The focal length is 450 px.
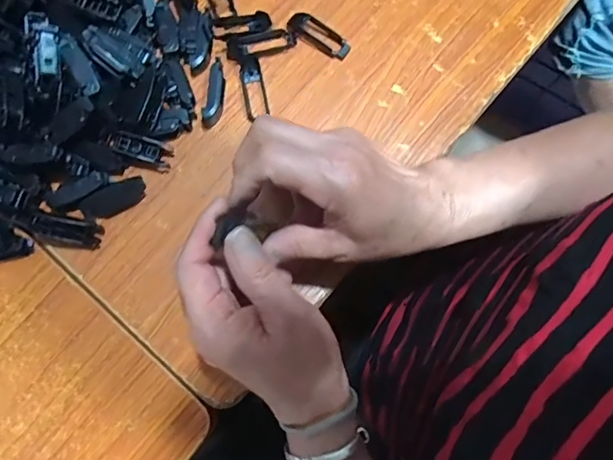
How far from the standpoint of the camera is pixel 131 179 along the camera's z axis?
345mm

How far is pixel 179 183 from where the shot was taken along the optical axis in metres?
0.354

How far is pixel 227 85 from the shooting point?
1.216 feet

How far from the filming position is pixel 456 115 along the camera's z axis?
1.186 ft

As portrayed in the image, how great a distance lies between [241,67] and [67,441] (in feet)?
1.021

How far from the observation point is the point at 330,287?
334 millimetres

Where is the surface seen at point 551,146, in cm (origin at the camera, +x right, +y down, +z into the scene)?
(15.6, -5.4, 29.2)

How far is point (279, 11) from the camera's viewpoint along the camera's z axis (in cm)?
38.3

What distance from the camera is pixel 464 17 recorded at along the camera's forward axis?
1.233ft

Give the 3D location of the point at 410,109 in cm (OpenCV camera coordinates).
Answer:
(8.3, -9.7, 36.3)

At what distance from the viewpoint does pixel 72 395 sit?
324mm

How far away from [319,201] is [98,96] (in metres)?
0.211

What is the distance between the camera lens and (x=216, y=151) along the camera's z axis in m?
0.357

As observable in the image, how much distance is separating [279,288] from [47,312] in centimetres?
20.3

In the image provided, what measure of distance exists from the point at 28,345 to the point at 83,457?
9.1 centimetres

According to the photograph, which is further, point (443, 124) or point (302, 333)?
point (443, 124)

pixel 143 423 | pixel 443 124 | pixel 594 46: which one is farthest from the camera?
pixel 594 46

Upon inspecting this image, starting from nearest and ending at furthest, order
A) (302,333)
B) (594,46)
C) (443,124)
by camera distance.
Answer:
(302,333)
(443,124)
(594,46)

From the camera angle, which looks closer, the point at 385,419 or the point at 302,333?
the point at 302,333

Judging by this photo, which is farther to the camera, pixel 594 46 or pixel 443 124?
pixel 594 46

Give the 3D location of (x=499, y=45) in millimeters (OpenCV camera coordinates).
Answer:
(158, -152, 372)

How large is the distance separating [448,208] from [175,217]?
20.0cm

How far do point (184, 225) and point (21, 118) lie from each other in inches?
5.37
